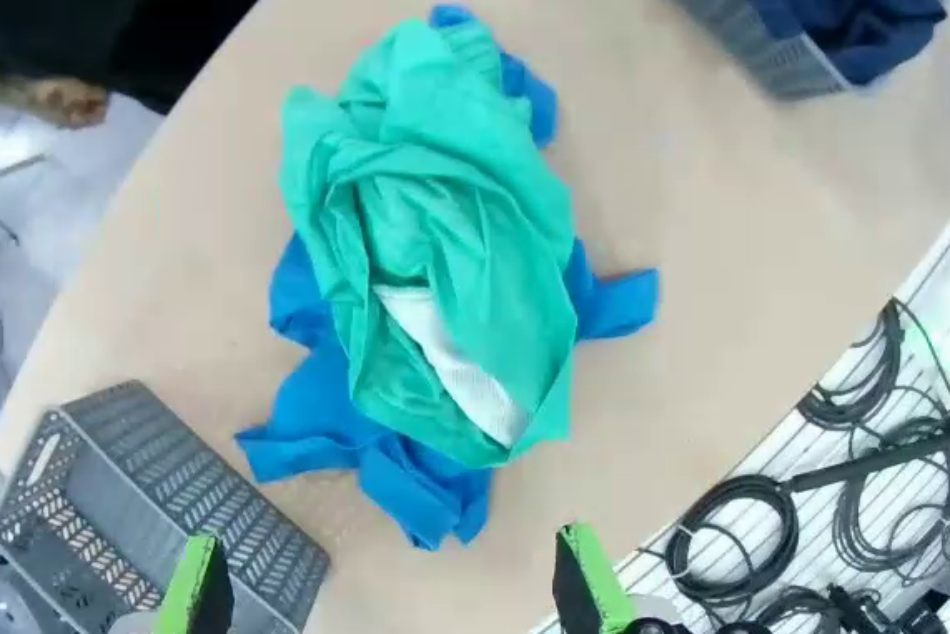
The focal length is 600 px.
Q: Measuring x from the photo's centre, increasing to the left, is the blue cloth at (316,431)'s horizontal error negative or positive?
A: positive
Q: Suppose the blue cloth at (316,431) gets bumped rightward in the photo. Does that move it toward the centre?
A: yes
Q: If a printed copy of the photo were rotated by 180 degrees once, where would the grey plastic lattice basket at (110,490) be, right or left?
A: right
